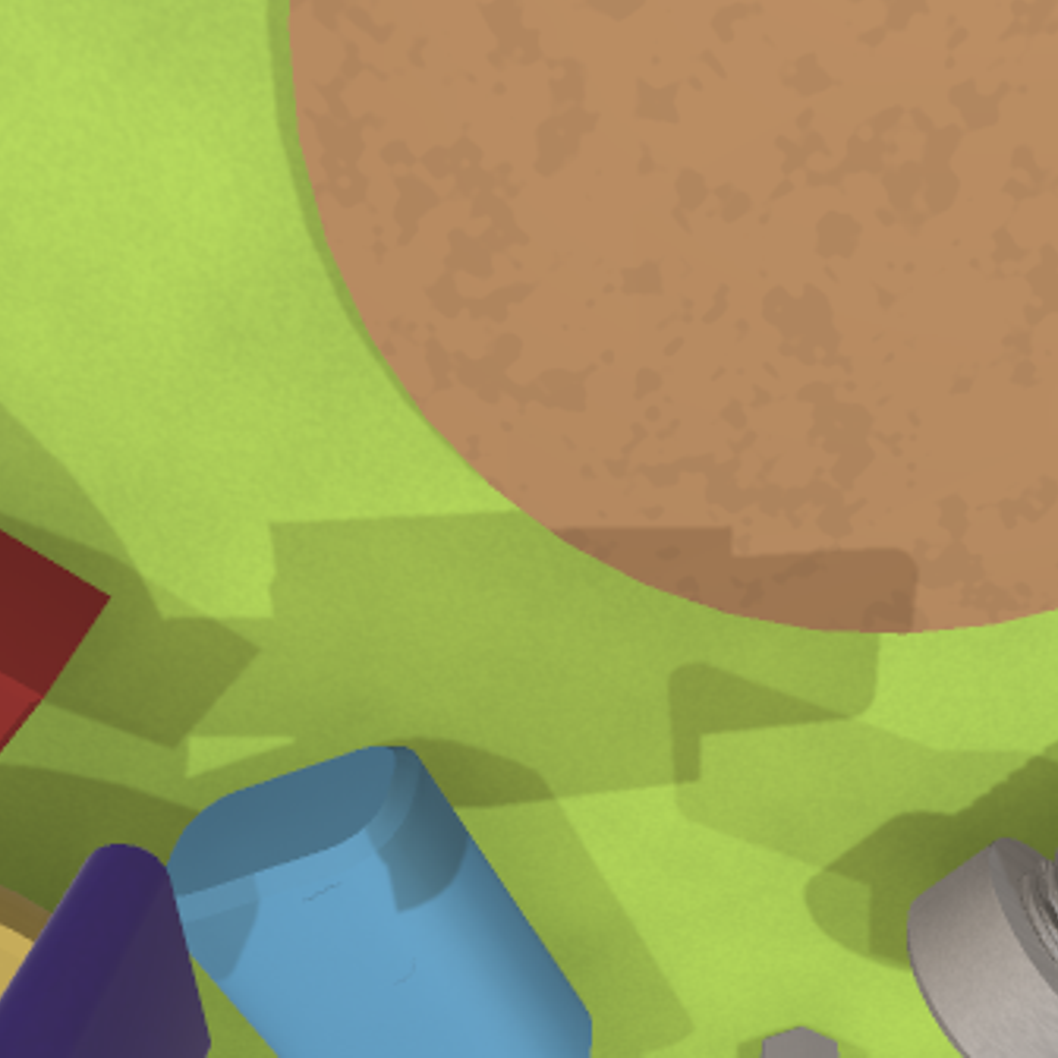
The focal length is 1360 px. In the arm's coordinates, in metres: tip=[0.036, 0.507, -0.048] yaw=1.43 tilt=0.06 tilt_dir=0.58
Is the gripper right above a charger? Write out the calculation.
Charger: at (366, 921)
Going straight down, the gripper lands at: (733, 612)
Error right in the image ≈ -0.038 m
Error up in the image ≈ -0.027 m
Image right, in the arm's axes = (cos(yaw), sin(yaw)) = (cos(1.43), sin(1.43)) = (0.140, 0.990)
Image up, in the arm's axes = (-sin(yaw), cos(yaw)) = (-0.990, 0.140)
Move = error right · image right + error up · image up = -0.038 · (0.140, 0.990) + (-0.027) · (-0.990, 0.140) = (0.021, -0.041) m
Target = tip + move = (0.036, 0.507) + (0.021, -0.041) = (0.057, 0.466) m
Length of the move = √(0.021² + (-0.041)²) = 0.046 m
Lined up (within 0.02 m)? 0.046 ≥ 0.02, so no
